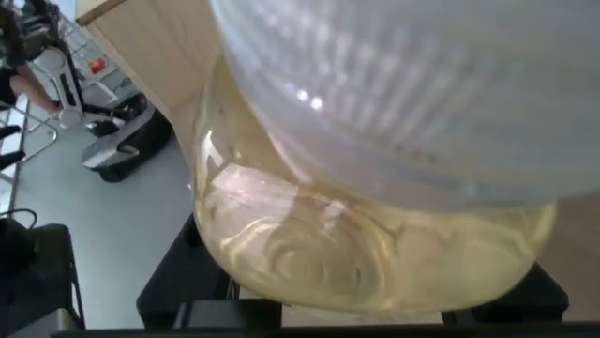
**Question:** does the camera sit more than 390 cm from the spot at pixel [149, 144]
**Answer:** No

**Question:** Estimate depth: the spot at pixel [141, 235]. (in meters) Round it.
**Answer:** 1.53

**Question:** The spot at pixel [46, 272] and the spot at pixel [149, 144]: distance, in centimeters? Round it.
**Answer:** 139

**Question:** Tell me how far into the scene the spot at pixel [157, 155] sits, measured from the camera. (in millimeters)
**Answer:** 1886

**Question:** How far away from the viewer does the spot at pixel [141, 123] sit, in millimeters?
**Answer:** 1731

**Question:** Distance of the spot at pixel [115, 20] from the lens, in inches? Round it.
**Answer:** 25

